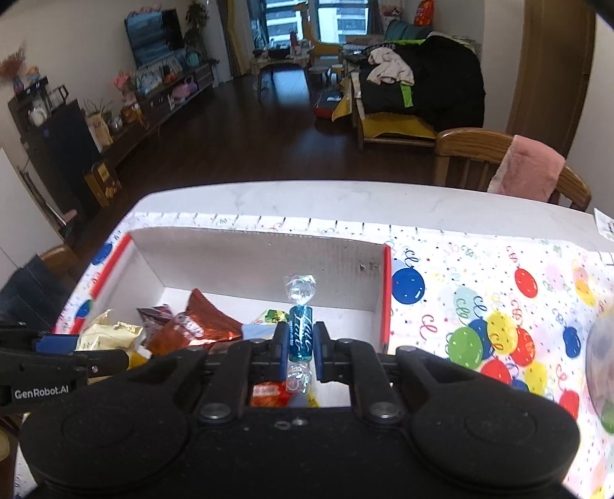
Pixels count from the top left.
Quick one: depth of the point at 274,354?
(A) 144 mm
(B) 101 mm
(B)
Work out how much farther the point at 317,123 lies from the camera than the point at 289,215 does.
(A) 1807 mm
(B) 3428 mm
(A)
Checking: how far is the point at 375,204 from my camera right now?
(A) 421 mm
(B) 121 mm
(C) 226 mm
(D) 65 mm
(A)
What's the range from the camera to the point at 207,211?
(A) 267 mm
(B) 157 mm
(C) 453 mm
(C)
How far away from the viewer does the point at 357,56 sit?
(A) 1852 mm
(B) 413 mm
(C) 1123 mm
(D) 681 mm
(A)
At what distance from the camera does the point at 346,96 appear?
(A) 183 mm
(B) 803 mm
(C) 1683 mm
(D) 383 mm
(C)
